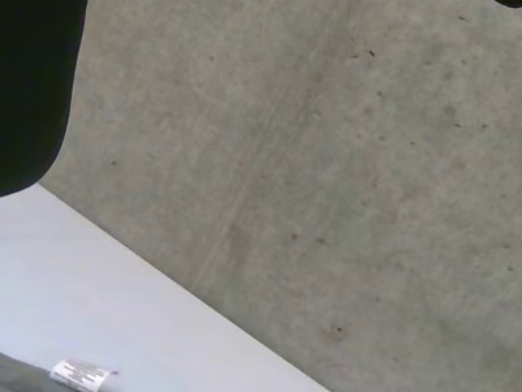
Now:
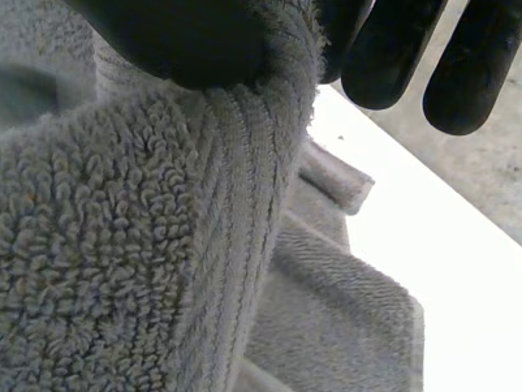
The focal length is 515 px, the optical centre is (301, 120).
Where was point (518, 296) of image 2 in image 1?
out of view
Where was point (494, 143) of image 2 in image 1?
[314, 305]
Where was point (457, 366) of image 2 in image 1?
out of view
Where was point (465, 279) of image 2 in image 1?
out of view
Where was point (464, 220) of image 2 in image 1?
out of view
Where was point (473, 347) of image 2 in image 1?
out of view
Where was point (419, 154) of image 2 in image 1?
[247, 325]
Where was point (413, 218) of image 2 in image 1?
out of view
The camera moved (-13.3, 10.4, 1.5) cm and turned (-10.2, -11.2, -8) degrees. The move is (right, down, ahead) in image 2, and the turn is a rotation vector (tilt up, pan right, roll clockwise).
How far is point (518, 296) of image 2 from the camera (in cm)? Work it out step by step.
Match in image 1: out of view, so can't triangulate
Depth: about 59.6 cm
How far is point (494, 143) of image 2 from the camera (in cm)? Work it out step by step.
Match in image 1: (314, 305)
Lens distortion: small
Corrected for the turn = (314, 305) rotated by (10.2, 11.2, 8) degrees = (394, 216)
Shift in x = 394 - 494 = -100 px
Pixels from centre = 394 - 301 = 93 px
Depth = (focal length * move right - pixels from centre * move ahead) / shift = (515 * (-13.3) - 93 * 1.5) / (-100) = (-6849.5 - 139.5) / (-100) = -6989 / (-100) = 69.9 cm
